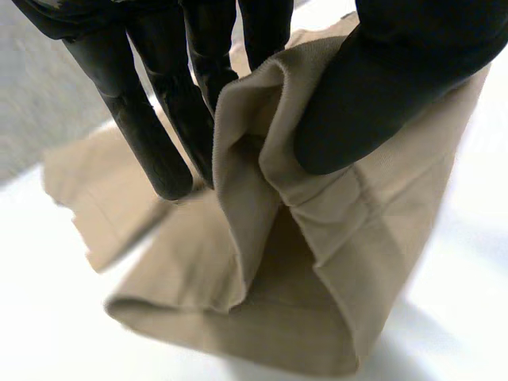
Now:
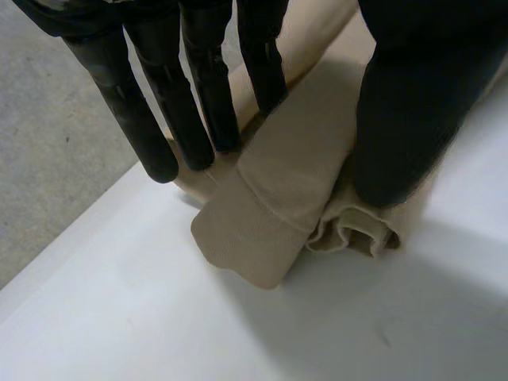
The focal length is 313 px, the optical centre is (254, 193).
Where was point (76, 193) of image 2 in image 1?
[37, 146]
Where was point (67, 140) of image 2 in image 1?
[36, 104]
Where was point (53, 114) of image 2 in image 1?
[27, 82]
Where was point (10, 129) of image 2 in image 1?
out of view
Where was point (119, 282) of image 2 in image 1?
[57, 217]
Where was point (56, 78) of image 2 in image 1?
[34, 55]
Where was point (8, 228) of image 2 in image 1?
out of view
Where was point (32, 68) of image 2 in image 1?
[14, 43]
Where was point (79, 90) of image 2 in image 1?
[52, 67]
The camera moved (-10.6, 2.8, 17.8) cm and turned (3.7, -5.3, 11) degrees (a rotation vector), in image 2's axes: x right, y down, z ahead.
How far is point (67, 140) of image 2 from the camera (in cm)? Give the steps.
Match in image 1: (36, 104)
Lens distortion: small
Corrected for the turn = (36, 104) rotated by (-3.7, 5.3, -11) degrees = (69, 167)
Shift in y = 167 - 140 = 27 px
Pixels from centre = 167 - 193 = -26 px
Depth = (focal length · move down - pixels from centre · move ahead) / shift = (313 · 2.8 - (-26) · 17.8) / 27 = (876.4 - (-462.8)) / 27 = 1339.2 / 27 = 49.6 cm
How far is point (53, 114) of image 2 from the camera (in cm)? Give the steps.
Match in image 1: (27, 82)
Lens distortion: small
Corrected for the turn = (27, 82) rotated by (-3.7, 5.3, -11) degrees = (58, 149)
Shift in y = 149 - 114 = 35 px
Pixels from centre = 149 - 193 = -44 px
Depth = (focal length · move down - pixels from centre · move ahead) / shift = (313 · 2.8 - (-44) · 17.8) / 35 = (876.4 - (-783.2)) / 35 = 1659.6 / 35 = 47.4 cm
